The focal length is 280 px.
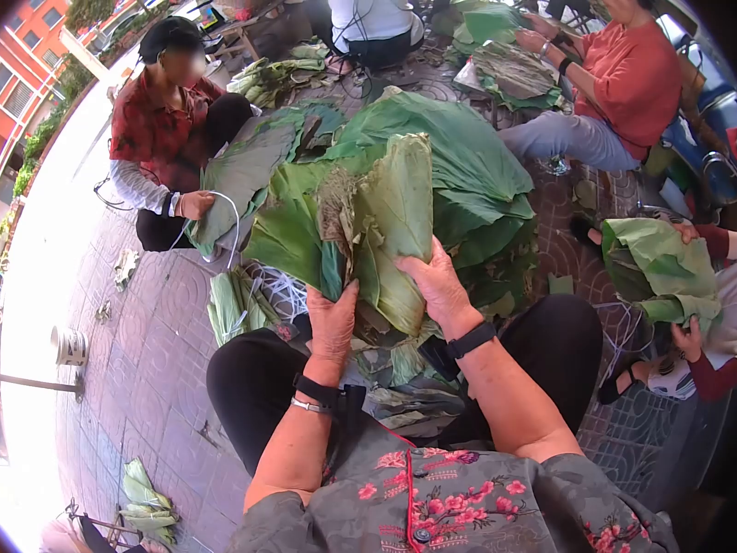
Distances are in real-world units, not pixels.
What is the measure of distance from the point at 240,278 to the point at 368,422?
2.368 feet

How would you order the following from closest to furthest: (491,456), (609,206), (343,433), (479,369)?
1. (491,456)
2. (479,369)
3. (343,433)
4. (609,206)

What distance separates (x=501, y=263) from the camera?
0.691 metres

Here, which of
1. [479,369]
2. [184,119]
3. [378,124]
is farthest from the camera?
[184,119]

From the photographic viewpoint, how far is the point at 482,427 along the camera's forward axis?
0.344 metres

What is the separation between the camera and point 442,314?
361 millimetres

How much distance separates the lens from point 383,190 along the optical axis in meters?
0.411

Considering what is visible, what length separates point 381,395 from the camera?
79.1 cm

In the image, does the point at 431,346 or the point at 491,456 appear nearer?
the point at 491,456

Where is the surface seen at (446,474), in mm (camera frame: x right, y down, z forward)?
(77, 187, 213)

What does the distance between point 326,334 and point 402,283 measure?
0.420ft

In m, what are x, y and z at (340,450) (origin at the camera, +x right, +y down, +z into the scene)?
(-0.039, 0.263, 0.367)

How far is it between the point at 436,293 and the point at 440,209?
0.214 m

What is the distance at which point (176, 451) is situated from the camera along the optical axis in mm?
841

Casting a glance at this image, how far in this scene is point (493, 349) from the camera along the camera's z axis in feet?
1.059

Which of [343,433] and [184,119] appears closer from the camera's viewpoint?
[343,433]

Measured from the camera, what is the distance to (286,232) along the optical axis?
35.6 centimetres

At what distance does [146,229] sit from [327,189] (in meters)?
0.719

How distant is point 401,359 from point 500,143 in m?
0.656

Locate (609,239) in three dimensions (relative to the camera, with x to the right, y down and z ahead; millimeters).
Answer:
(531, -81, 448)

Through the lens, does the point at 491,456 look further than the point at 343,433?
No

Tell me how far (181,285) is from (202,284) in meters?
0.133

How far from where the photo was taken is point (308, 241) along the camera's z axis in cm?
37.7
